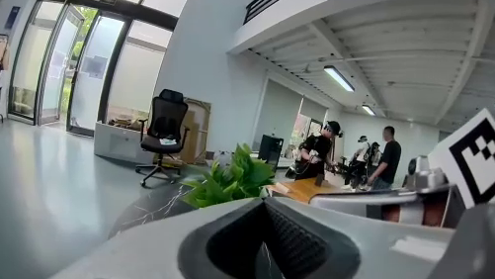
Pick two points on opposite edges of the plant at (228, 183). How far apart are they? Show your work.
Actual span: about 21.6 cm
Edges: (196, 206), (262, 160)
Span in the image = sqrt((262 - 196)^2 + (206 - 160)^2) = 80 px
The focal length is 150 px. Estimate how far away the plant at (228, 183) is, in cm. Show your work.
Distance from the camera = focal length * actual span / span in the image = 150 * 21.6 / 80 = 40.5 cm
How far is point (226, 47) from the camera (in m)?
2.987
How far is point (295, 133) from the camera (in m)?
4.918
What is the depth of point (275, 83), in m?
4.079
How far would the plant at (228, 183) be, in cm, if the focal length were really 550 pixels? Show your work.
Distance from the camera = focal length * actual span / span in the image = 550 * 21.6 / 80 = 148.5 cm
